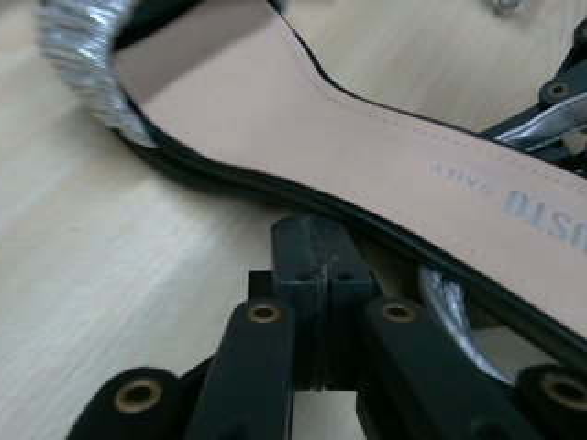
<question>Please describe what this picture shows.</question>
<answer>A black robotic gripper is positioned beside a sandal with a beige insole and silver straps, which rests on a pale wood-grain surface.</answer>
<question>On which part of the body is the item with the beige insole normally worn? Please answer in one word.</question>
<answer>Foot</answer>
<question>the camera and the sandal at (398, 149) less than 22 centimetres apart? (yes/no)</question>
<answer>yes</answer>
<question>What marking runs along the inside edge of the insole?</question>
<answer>A line of stitching</answer>
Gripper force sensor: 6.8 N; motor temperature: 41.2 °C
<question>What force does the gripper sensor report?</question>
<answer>The gripper force sensor reports 6.8 N.</answer>
